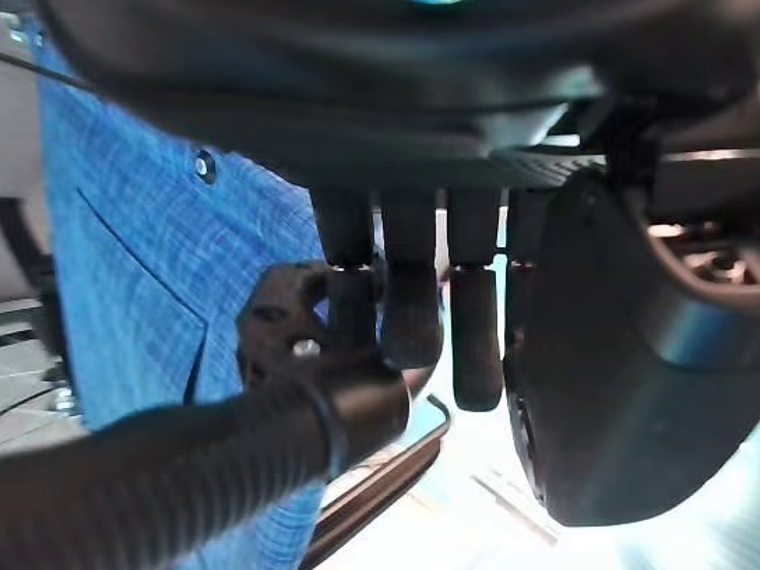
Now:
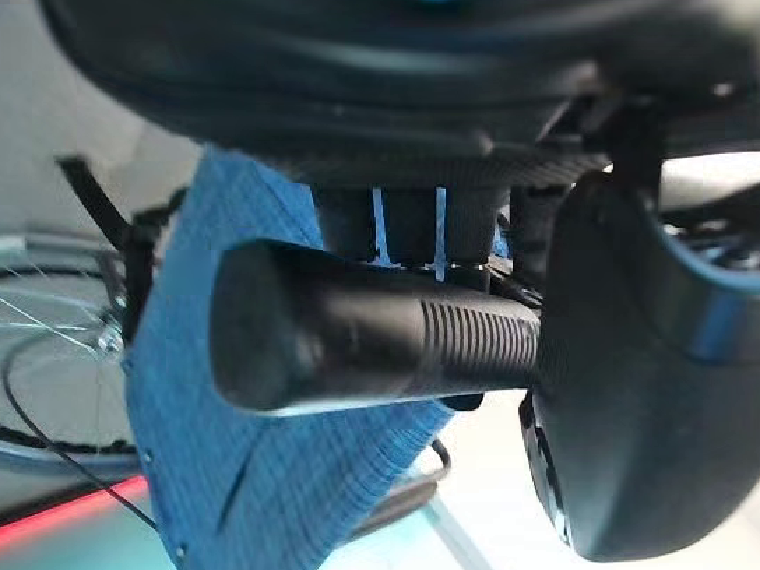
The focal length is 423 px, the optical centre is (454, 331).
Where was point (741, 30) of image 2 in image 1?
on the gripper
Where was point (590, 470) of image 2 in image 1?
on the gripper
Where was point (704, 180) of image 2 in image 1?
moved
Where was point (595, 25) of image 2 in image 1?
on the gripper
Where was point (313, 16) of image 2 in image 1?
on the gripper
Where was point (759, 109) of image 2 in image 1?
on the gripper
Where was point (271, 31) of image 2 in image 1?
on the gripper
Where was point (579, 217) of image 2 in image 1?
on the gripper
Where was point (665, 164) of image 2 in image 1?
moved
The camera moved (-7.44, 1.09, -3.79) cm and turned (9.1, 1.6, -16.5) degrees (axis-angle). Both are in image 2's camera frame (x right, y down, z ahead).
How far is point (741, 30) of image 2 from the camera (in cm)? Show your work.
Match in image 1: it moves with the camera, so can't triangulate
Depth by eye ≈ 4.4 cm
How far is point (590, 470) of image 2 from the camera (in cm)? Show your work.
Match in image 1: it moves with the camera, so can't triangulate
Depth by eye ≈ 7.2 cm
